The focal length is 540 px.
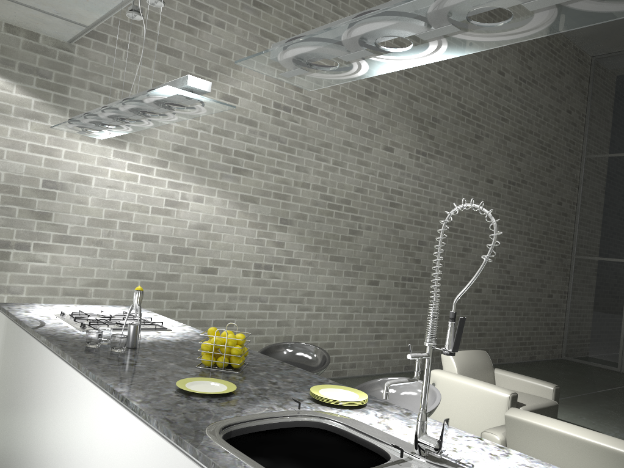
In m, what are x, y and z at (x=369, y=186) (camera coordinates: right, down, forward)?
(0.72, -0.60, 6.85)

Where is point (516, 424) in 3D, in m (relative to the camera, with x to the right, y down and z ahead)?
(1.23, 1.15, 3.25)

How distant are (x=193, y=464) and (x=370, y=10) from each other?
1222 millimetres

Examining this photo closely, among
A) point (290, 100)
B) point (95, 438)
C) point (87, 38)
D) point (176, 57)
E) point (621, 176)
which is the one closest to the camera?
point (95, 438)

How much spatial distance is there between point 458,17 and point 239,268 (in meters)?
4.73

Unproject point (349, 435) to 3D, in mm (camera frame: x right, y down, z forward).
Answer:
(119, 639, 1715)

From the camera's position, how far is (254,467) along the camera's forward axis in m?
1.32

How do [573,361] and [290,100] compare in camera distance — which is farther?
[573,361]

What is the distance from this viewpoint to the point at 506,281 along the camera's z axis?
9108 millimetres

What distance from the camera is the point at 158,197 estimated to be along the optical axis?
504 centimetres

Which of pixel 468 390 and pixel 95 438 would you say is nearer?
pixel 95 438

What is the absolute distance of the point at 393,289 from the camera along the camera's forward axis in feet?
23.8

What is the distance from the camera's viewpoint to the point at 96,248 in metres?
4.70

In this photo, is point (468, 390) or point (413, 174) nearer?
point (468, 390)

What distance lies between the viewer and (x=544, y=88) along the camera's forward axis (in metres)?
9.60

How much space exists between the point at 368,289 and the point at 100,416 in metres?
5.25

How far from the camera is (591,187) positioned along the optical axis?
1048 cm

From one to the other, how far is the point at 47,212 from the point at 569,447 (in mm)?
4104

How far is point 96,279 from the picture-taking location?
471 cm

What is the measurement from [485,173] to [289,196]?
12.9ft

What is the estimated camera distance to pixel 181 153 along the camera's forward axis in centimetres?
517

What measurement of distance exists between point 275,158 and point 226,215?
0.87 meters

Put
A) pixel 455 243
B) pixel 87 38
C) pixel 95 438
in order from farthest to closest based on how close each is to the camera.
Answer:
pixel 455 243, pixel 87 38, pixel 95 438
